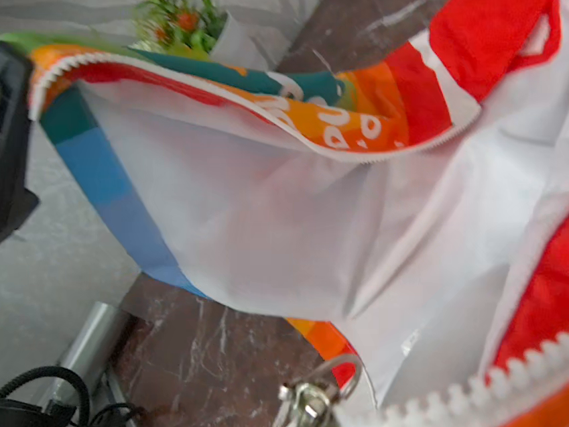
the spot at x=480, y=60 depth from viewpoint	35.5cm
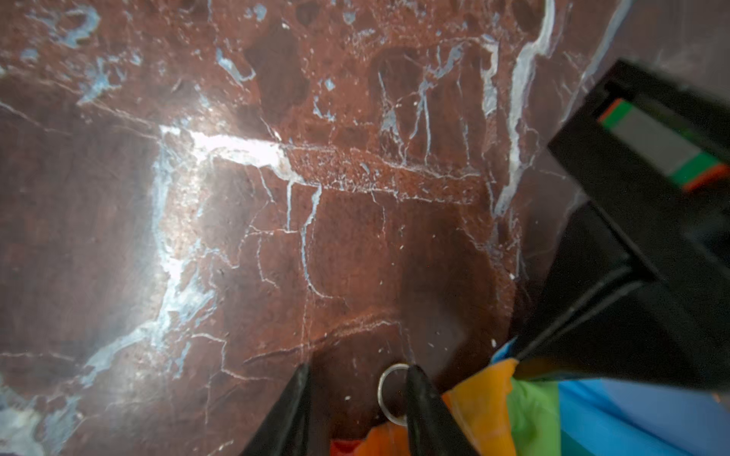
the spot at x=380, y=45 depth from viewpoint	11.4cm
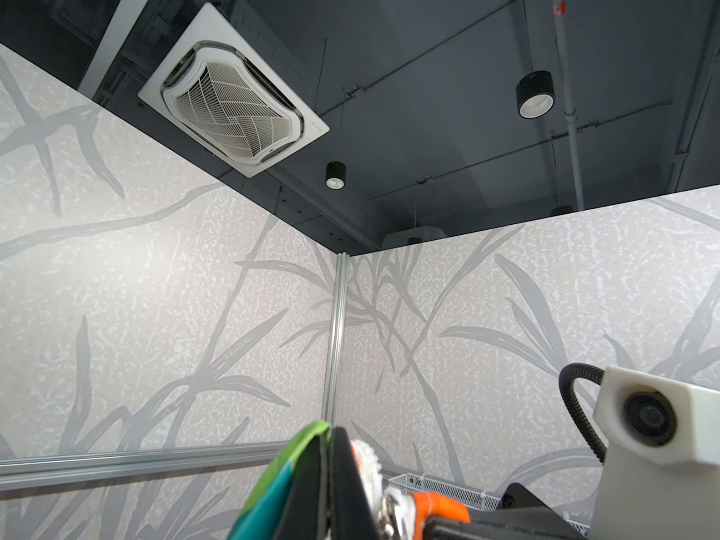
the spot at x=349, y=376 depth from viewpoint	93.2cm
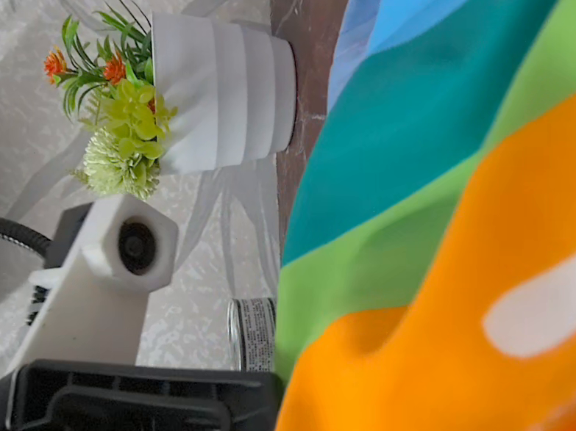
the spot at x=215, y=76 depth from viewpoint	39.5cm
